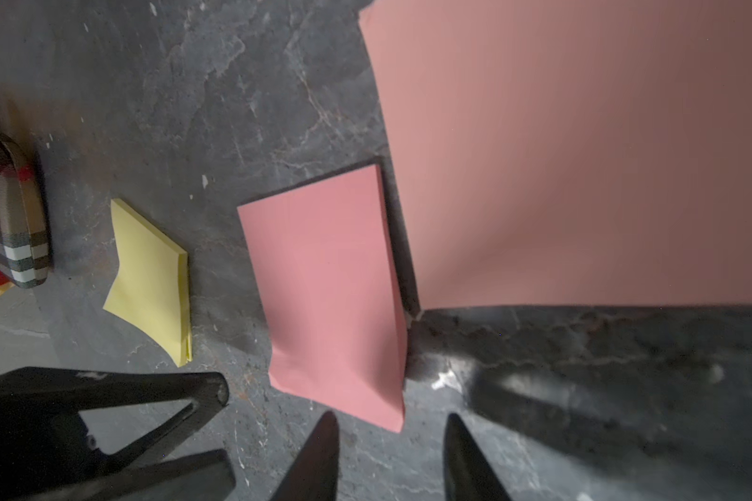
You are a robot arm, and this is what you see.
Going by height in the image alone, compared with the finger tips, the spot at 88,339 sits higher.
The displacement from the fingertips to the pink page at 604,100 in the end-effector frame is 4.1 centimetres right, 8.4 centimetres up and 0.6 centimetres forward.
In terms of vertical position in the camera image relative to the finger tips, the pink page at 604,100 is further up.
